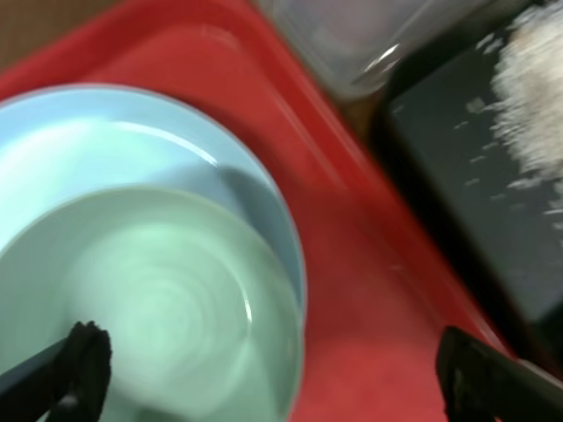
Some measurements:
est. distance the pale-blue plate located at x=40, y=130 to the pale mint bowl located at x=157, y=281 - 8.9 centimeters
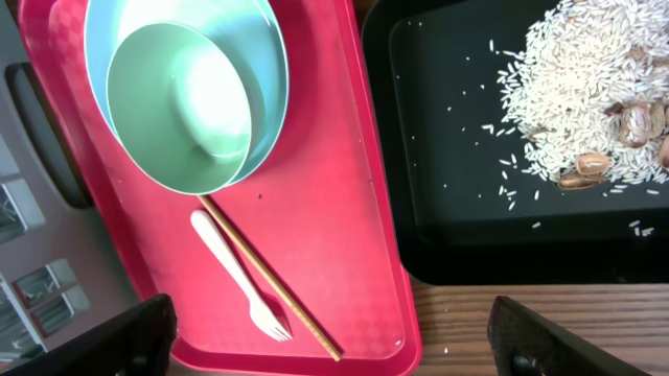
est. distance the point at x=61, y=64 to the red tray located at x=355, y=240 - 31.8 centimeters
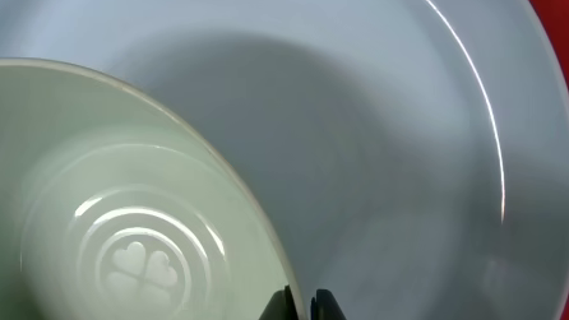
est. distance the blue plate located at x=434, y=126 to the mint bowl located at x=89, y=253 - 11.0 centimeters
